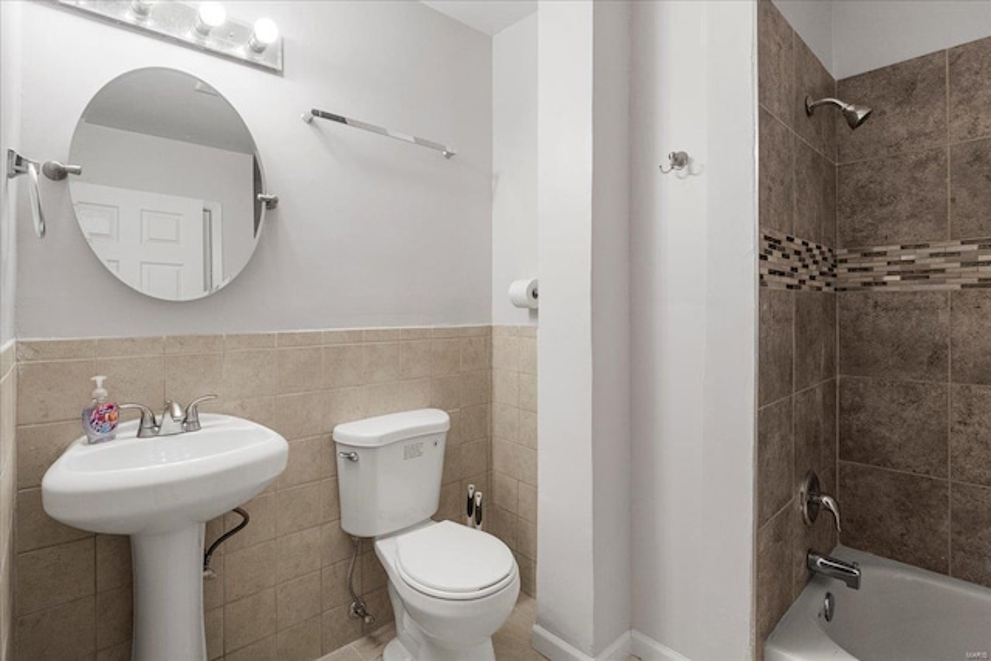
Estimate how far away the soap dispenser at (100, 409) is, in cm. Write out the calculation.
Edge pixels: (100, 374), (100, 443)
Actual span ≈ 18.1 cm
Span in pixels = 443 - 374 = 69 px
Focal length ≈ 500 px
Depth = focal length × actual span / span in pixels = 500 × 18.1 / 69 = 131.2 cm
